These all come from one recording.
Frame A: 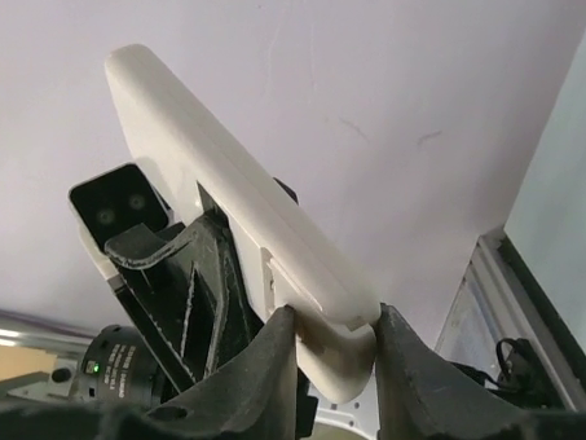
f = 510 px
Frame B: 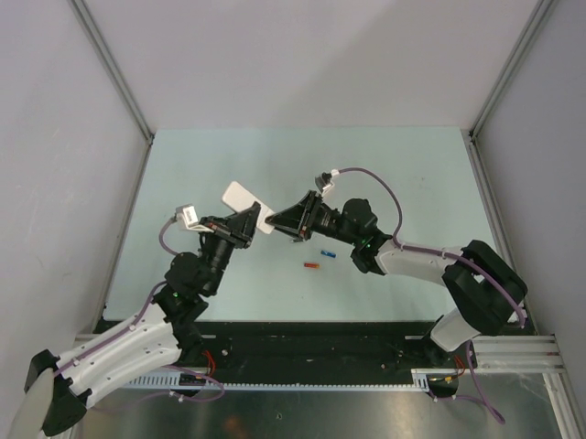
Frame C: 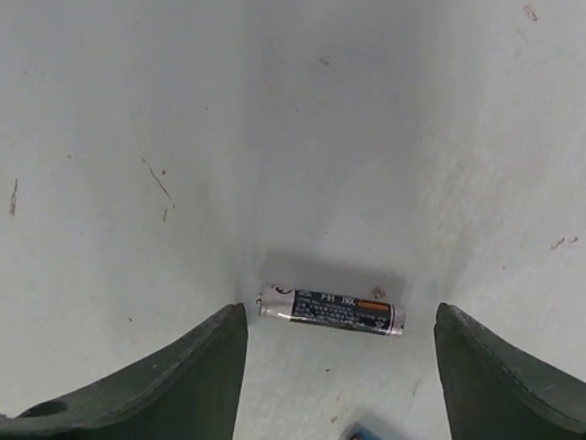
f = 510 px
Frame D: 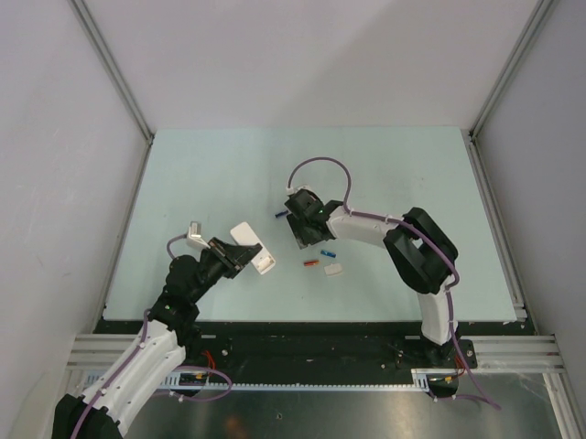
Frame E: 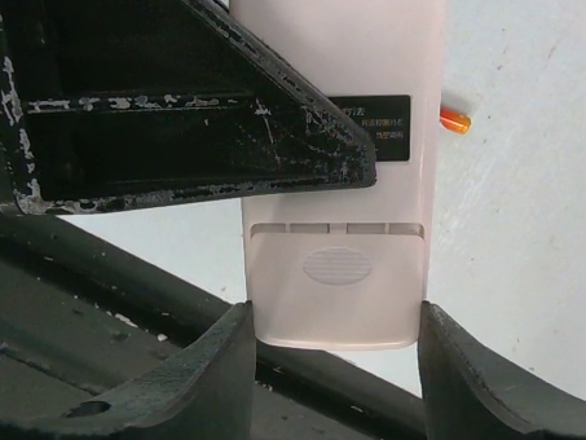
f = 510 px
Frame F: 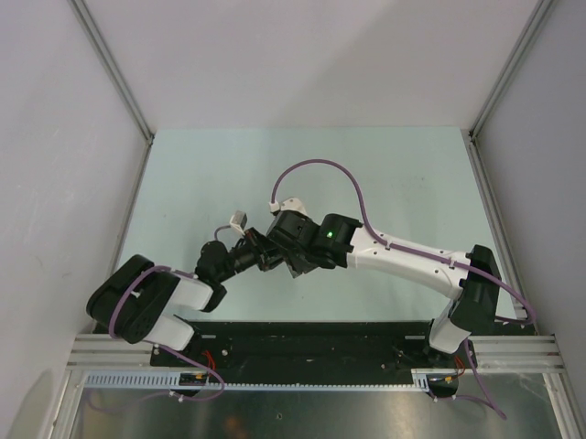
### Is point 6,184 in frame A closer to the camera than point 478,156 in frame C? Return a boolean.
False

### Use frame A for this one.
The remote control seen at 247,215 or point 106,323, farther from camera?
Point 106,323.

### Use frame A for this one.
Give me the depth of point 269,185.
0.145 meters.

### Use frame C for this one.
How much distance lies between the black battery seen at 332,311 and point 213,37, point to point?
0.079 meters.

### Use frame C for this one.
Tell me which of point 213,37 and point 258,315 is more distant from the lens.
Point 258,315.

